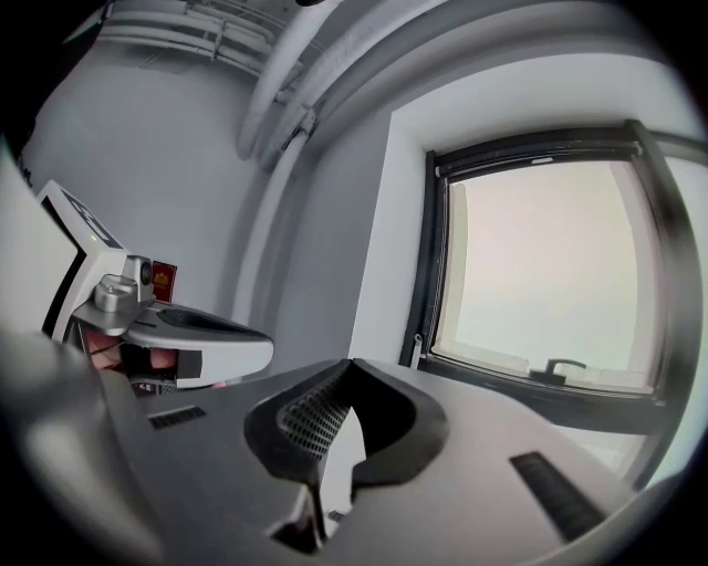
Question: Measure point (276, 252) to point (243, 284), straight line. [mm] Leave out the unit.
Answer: 405

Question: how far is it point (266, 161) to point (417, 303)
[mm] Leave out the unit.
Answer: 1473

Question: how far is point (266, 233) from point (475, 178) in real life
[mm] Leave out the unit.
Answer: 1010

